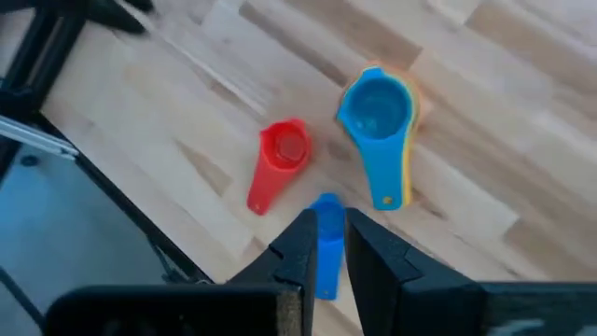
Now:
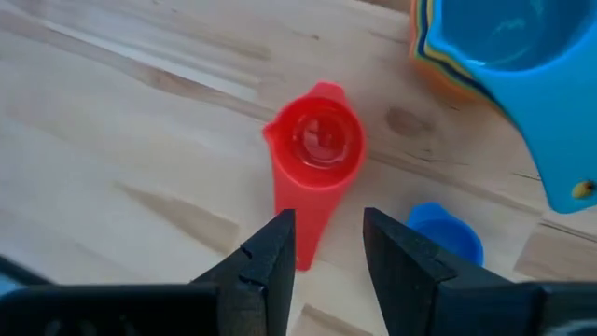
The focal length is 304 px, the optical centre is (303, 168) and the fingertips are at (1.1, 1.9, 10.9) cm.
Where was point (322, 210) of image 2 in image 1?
[277, 180]
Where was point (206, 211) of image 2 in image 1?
[216, 166]
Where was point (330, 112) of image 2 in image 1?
[296, 133]
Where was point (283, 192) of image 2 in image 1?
[261, 168]
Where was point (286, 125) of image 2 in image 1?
[272, 134]
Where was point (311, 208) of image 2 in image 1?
[271, 177]
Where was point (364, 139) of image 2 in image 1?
[307, 151]
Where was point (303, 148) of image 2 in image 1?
[278, 148]
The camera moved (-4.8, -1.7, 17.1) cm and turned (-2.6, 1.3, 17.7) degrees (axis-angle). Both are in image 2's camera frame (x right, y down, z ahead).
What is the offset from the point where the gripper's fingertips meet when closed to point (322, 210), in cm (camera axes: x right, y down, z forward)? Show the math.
Same point in image 1: (277, 180)
Lens distortion: small
Corrected for the turn = (277, 180) rotated by (2.6, -1.3, -17.7) degrees = (273, 175)
Shift in x = 273 − 322 = -49 px
Pixels from centre = 273 − 303 = -30 px
Depth = (focal length × move right − pixels from centre × move ahead) / shift = (304 × (-4.8) − (-30) × 17.1) / (-49) = (-1459.2 − (-513)) / (-49) = -946.2 / (-49) = 19.3 cm
Right of the camera = (x − centre x) × depth / focal length = (322 − 303) × 19.3 / 304 = 1.2 cm
Down from the camera = (y − centre y) × depth / focal length = (210 − 168) × 19.3 / 304 = 2.7 cm
From the fingertips = (right, down, depth) − fingertips = (1.2, 2.7, 19.3) − (1.1, 1.9, 10.9) = (0.1, 0.8, 8.4) cm
Between the fingers? no
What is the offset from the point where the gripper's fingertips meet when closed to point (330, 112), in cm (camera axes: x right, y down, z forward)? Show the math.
Same point in image 1: (296, 133)
Lens distortion: small
Corrected for the turn = (296, 133) rotated by (2.6, -1.3, -17.7) degrees = (277, 124)
Shift in x = 277 − 330 = -53 px
Pixels from centre = 277 − 303 = -26 px
Depth = (focal length × move right − pixels from centre × move ahead) / shift = (304 × (-4.8) − (-26) × 17.1) / (-53) = (-1459.2 − (-444.6)) / (-53) = -1014.6 / (-53) = 19.1 cm
Right of the camera = (x − centre x) × depth / focal length = (330 − 303) × 19.1 / 304 = 1.7 cm
Down from the camera = (y − centre y) × depth / focal length = (112 − 168) × 19.1 / 304 = -3.5 cm
From the fingertips = (right, down, depth) − fingertips = (1.7, -3.5, 19.1) − (1.1, 1.9, 10.9) = (0.6, -5.4, 8.2) cm
Between the fingers? no
